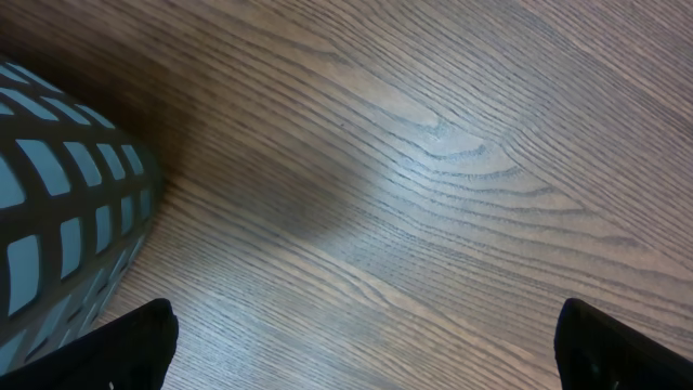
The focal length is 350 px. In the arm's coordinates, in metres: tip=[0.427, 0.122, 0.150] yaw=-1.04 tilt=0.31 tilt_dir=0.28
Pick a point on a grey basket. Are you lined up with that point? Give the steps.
Grey basket: pixel (80, 173)
Where the gripper would land: (329, 209)
Error right in the picture: about -0.096 m
Error up in the picture: about 0.034 m
Picture right, in the arm's axes = (cos(yaw), sin(yaw)) = (cos(-1.04), sin(-1.04)) = (0.506, -0.862)
Picture up, in the arm's axes = (-sin(yaw), cos(yaw)) = (0.862, 0.506)
Move = error right * picture right + error up * picture up = -0.096 * (0.506, -0.862) + 0.034 * (0.862, 0.506) = (-0.019, 0.100) m
Goal = tip + move = (0.427, 0.122) + (-0.019, 0.100) = (0.408, 0.222) m
Distance to move = sqrt((-0.019)^2 + 0.100^2) = 0.102 m
Lined up (within 0.02 m)? 0.102 >= 0.02, so no
